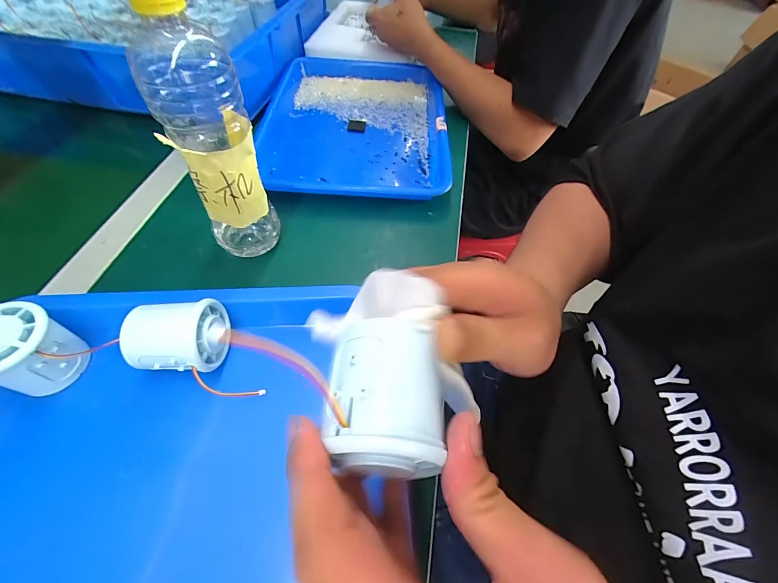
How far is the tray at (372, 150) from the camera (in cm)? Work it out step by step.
Edge pixels: (255, 136), (448, 136)
Physical size ≈ 28.5 cm
Size in pixels = 448 - 255 = 193 px
Focal length ≈ 340 px
Distance = focal length · physical size / size in pixels = 340 · 28.5 / 193 = 50.2 cm
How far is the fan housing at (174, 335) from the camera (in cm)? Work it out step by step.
Edge pixels: (120, 329), (229, 329)
Physical size ≈ 8.9 cm
Size in pixels = 229 - 120 = 109 px
Distance = focal length · physical size / size in pixels = 340 · 8.9 / 109 = 27.8 cm
